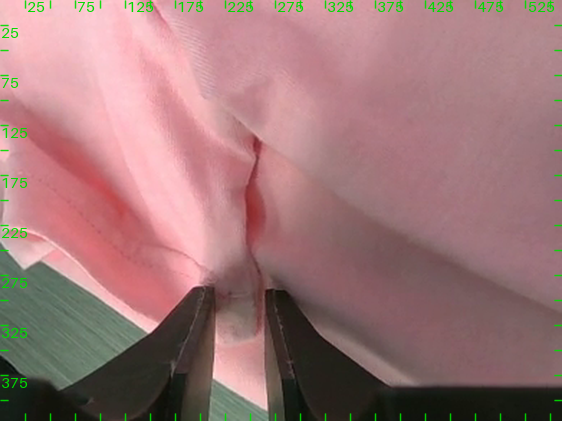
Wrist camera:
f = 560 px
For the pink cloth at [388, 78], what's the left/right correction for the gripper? Best guess: 2.9cm to the right.
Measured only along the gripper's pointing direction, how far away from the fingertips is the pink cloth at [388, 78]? The pink cloth at [388, 78]: 0.8cm.
